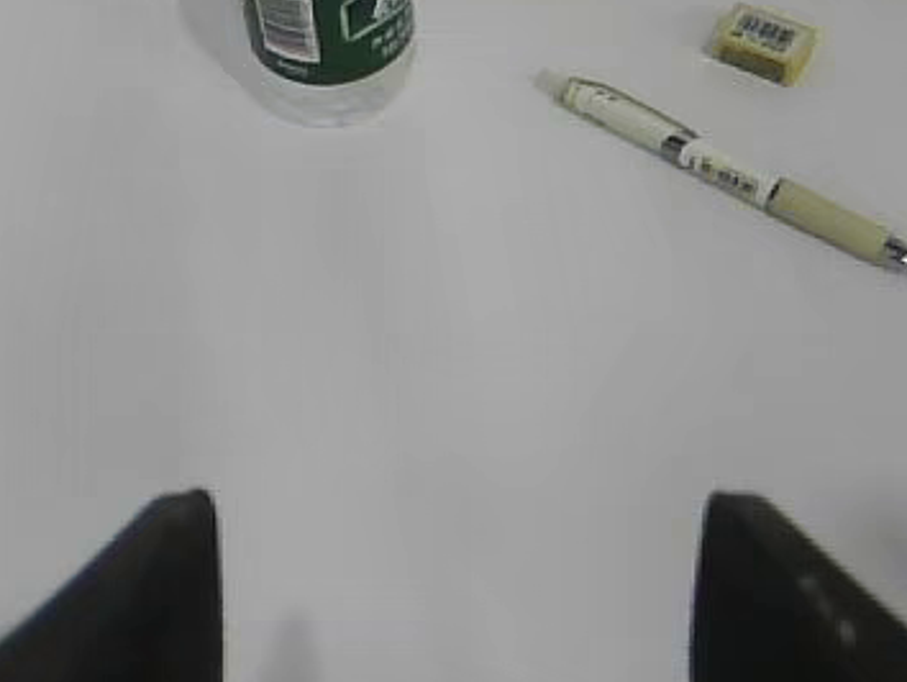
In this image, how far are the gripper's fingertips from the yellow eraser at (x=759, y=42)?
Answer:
14.6 in.
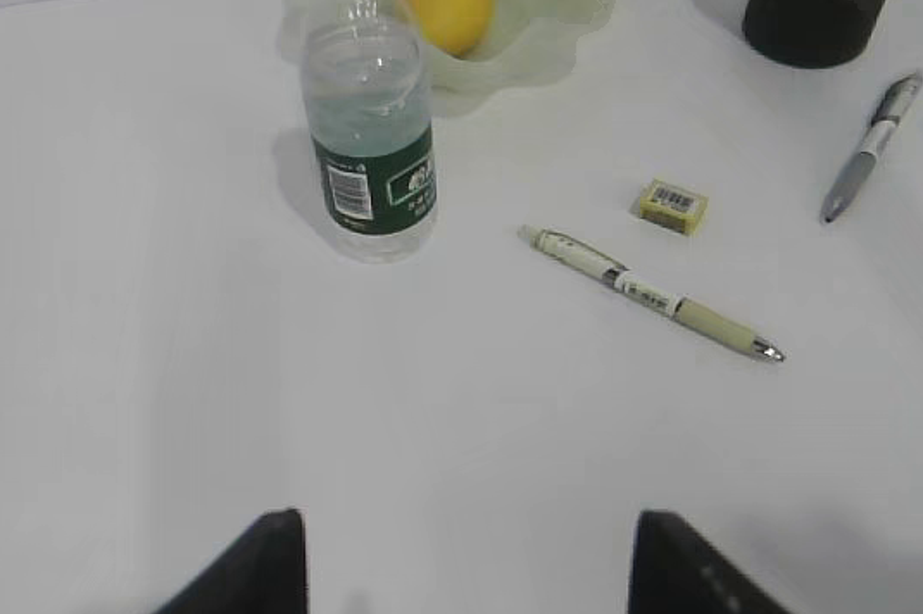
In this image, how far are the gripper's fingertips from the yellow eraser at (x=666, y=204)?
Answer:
14.7 in.
